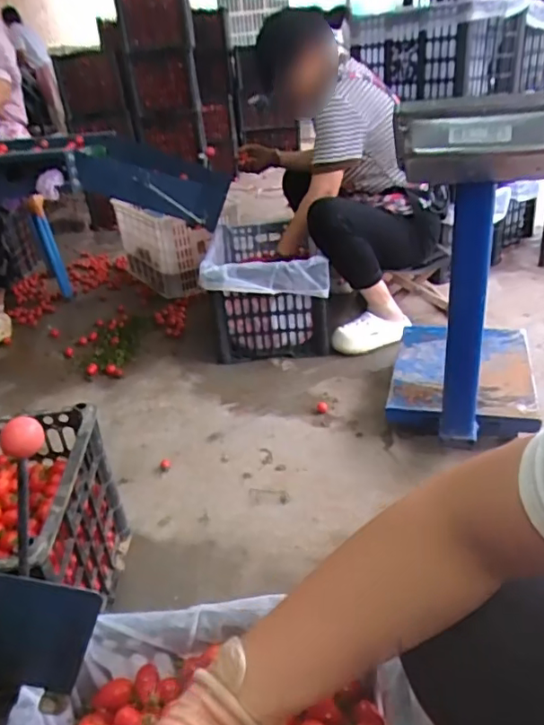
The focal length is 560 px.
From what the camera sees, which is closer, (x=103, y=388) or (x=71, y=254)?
(x=103, y=388)

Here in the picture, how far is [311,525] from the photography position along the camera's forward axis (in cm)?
102.2

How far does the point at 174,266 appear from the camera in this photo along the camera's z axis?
6.790 feet

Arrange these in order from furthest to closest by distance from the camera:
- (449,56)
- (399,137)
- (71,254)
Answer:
(71,254), (449,56), (399,137)

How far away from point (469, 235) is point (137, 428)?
85.2 cm

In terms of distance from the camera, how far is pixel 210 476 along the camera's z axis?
1185mm

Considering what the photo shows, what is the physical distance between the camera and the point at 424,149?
79.6cm

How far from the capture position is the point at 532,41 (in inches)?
79.90

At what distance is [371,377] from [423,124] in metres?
0.797

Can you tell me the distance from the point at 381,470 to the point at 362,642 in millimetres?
796

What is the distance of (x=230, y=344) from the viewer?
1595mm

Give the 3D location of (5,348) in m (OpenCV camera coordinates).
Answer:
(-0.872, -0.046, 1.842)

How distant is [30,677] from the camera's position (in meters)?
0.399

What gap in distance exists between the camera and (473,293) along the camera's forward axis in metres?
0.960

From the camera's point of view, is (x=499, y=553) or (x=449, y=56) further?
(x=449, y=56)

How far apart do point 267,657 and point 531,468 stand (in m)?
0.202

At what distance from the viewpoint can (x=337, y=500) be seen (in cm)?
107.9

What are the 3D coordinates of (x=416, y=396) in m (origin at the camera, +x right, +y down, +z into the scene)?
(0.305, 0.071, 1.184)

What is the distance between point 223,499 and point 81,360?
78.8cm

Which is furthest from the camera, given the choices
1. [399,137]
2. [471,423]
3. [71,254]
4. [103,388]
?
[71,254]

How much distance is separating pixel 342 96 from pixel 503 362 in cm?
73.5

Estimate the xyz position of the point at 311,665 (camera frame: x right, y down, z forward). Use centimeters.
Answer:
(2.5, 19.3, 35.7)

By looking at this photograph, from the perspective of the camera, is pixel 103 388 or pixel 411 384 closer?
pixel 411 384
